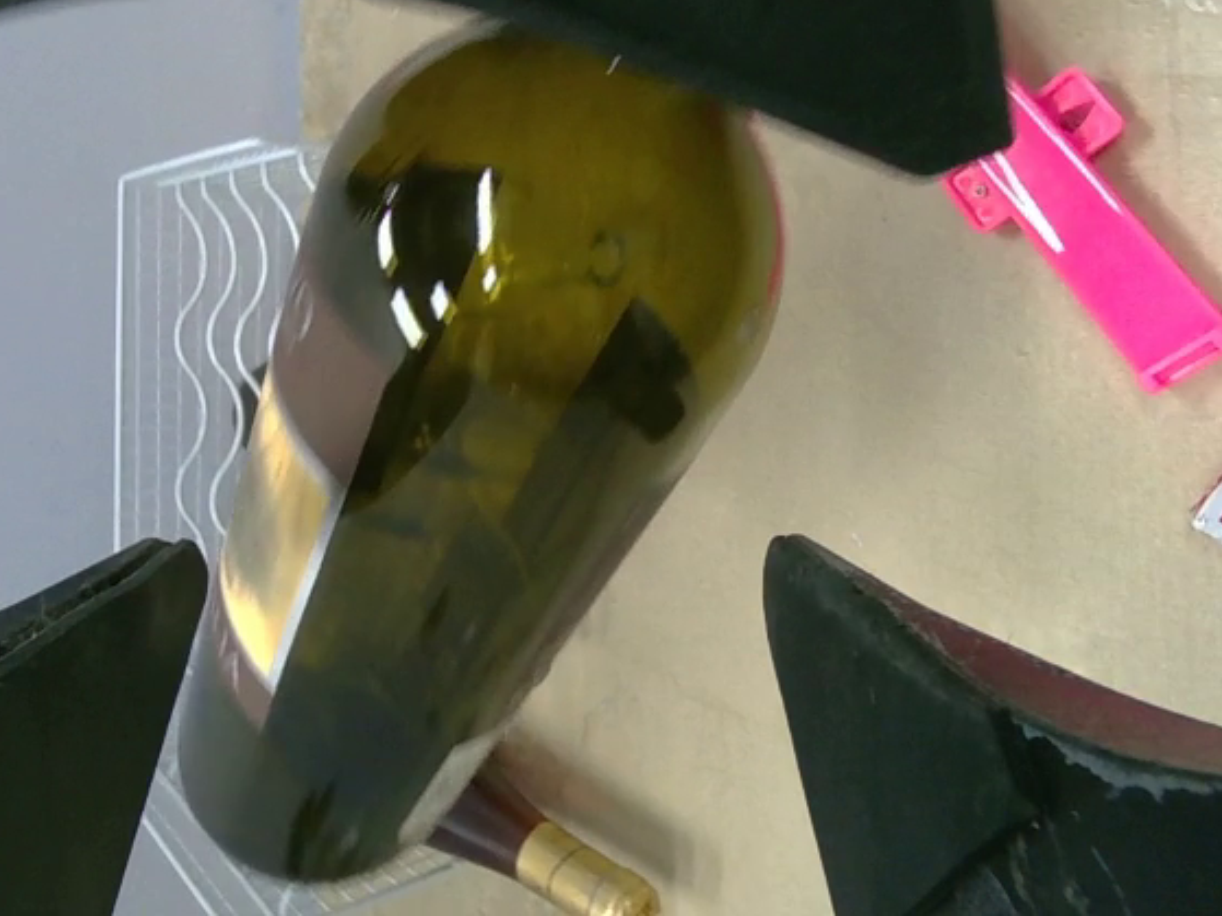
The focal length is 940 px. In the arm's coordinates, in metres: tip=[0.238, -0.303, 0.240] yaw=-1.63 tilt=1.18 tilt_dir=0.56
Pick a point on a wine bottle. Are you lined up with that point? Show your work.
Wine bottle: at (530, 304)
Spot straight below the gripper: (478, 559)
Error right in the picture ≈ 0.023 m
Error up in the picture ≈ 0.037 m
Picture right, in the arm's axes = (cos(yaw), sin(yaw)) = (cos(-1.63), sin(-1.63)) = (-0.059, -0.998)
Picture up, in the arm's axes = (-sin(yaw), cos(yaw)) = (0.998, -0.059)
Move = error right × picture right + error up × picture up = 0.023 × (-0.059, -0.998) + 0.037 × (0.998, -0.059) = (0.036, -0.025) m
Target = tip + move = (0.238, -0.303) + (0.036, -0.025) = (0.274, -0.328) m
Distance to move = √(0.036² + (-0.025)²) = 0.044 m
Lined up (within 0.02 m)? 0.044 ≥ 0.02, so no
